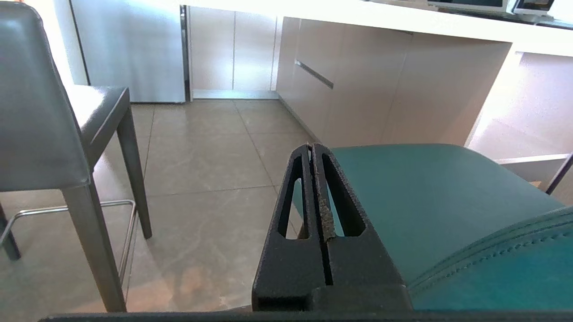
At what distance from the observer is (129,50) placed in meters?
1.964

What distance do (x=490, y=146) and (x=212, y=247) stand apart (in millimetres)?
1098

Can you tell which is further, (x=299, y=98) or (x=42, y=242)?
(x=299, y=98)

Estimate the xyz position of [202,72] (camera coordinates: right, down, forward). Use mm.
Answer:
(-696, -710, 2285)

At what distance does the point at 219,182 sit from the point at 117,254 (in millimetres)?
566

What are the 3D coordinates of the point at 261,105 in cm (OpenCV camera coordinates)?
(-24.6, -48.2, 245.8)

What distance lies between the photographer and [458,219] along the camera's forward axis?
1.252 ft

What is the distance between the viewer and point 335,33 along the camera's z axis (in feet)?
4.976

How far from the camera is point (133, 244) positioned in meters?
1.066

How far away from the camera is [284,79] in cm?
232.6

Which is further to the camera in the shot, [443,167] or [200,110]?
[200,110]

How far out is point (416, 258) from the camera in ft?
1.035

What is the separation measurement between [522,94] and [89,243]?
1588 millimetres

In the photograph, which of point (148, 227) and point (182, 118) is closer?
point (148, 227)

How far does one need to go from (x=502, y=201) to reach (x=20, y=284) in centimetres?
126.9

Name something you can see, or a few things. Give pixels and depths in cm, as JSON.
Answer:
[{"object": "teal stool", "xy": [425, 192], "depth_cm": 43.1}]

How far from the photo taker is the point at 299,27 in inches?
76.56

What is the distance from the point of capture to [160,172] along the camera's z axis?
4.825 feet
